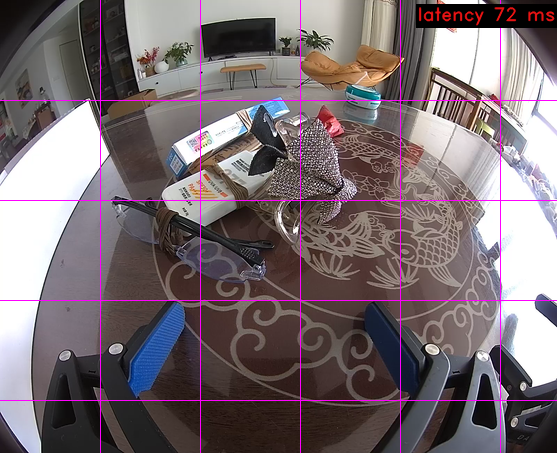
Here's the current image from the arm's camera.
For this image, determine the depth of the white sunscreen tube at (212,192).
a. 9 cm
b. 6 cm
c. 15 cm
c
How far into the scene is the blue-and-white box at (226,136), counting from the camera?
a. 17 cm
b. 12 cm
a
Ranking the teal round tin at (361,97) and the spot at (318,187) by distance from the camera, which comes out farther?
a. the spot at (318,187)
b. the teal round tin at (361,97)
b
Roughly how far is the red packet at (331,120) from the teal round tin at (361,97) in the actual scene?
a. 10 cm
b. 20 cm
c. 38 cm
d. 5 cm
b
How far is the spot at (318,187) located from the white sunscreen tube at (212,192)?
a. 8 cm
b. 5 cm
a
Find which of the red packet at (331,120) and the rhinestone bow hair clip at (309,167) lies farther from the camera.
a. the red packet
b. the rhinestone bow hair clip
a
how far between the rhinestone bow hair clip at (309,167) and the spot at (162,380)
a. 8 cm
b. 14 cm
b
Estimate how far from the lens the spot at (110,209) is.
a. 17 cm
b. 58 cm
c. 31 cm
a
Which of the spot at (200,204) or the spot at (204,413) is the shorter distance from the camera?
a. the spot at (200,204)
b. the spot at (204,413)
b
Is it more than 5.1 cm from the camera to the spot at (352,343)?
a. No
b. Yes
b
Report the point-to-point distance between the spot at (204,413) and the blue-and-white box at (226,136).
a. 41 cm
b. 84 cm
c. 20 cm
c
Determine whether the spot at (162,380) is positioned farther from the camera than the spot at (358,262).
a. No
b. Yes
a
